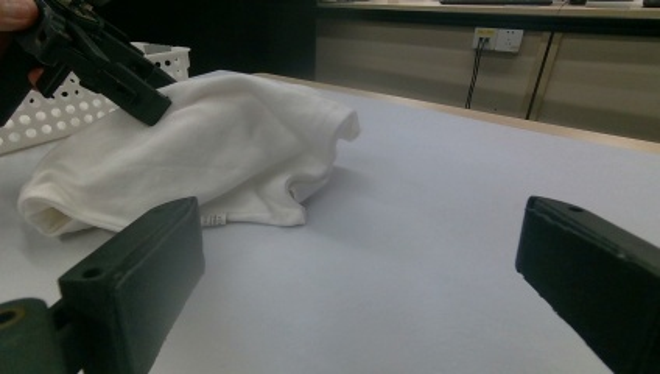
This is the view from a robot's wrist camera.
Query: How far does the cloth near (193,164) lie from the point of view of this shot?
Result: 0.236 metres
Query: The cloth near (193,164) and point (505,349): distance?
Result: 0.215 metres
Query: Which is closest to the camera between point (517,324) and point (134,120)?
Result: Point (517,324)
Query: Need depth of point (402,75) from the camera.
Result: 1.518 metres
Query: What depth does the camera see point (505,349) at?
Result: 0.161 metres
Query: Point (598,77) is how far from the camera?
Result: 1.165 metres
